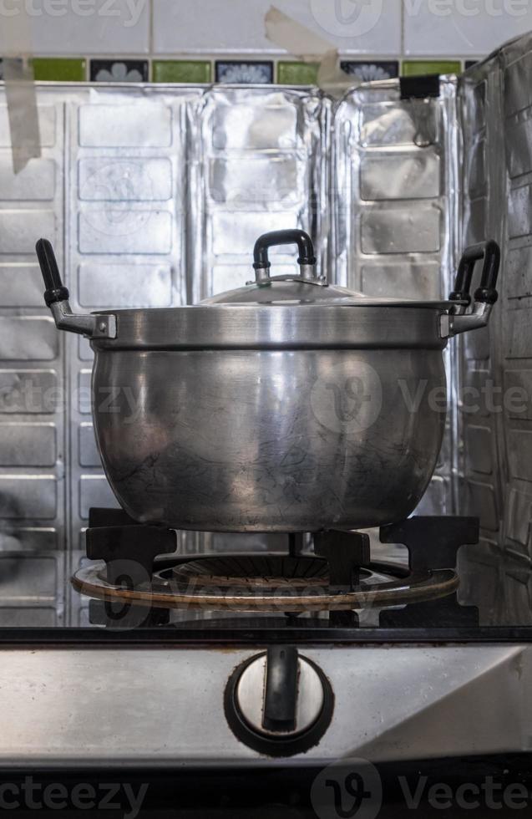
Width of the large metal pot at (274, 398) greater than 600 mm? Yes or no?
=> No
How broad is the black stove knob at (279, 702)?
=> Edge to edge, the black stove knob at (279, 702) spans 64 mm.
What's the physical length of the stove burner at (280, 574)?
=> Tip to tip, the stove burner at (280, 574) measures about 279 mm.
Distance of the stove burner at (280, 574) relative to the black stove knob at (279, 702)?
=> The 3D distance between the black stove knob at (279, 702) and the stove burner at (280, 574) comes to 267 mm.
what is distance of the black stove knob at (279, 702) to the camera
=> In camera coordinates, the black stove knob at (279, 702) has a depth of 927 mm.
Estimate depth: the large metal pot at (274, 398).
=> As far as I can tell, the large metal pot at (274, 398) is 1058 mm from the camera.
